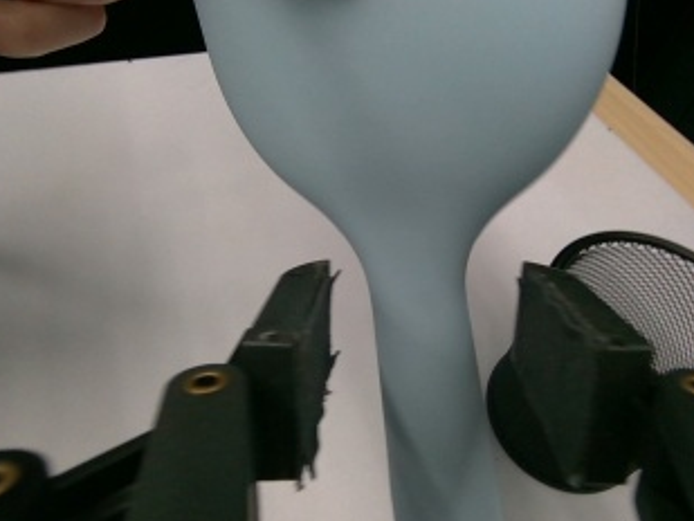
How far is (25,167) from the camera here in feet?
1.16

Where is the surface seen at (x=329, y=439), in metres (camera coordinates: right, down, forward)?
(-0.009, 0.089, 0.245)

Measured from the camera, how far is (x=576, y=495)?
0.23m

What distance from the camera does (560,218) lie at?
13.56 inches

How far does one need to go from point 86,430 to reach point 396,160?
0.23 m

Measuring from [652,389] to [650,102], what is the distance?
60.45 inches

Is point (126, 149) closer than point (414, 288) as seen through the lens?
No

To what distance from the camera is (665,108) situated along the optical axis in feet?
4.19

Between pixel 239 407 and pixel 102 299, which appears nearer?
pixel 239 407

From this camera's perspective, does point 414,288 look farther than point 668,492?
Yes

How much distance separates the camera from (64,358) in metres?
0.27

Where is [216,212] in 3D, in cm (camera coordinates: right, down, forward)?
(-8.7, -3.3, 33.5)

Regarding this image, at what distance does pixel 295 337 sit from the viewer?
7.4 centimetres

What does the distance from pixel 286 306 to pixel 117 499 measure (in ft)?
0.12

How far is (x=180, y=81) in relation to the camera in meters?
0.42

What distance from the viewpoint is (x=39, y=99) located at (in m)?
0.40

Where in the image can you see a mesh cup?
[674,315]

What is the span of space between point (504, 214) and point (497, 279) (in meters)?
0.06
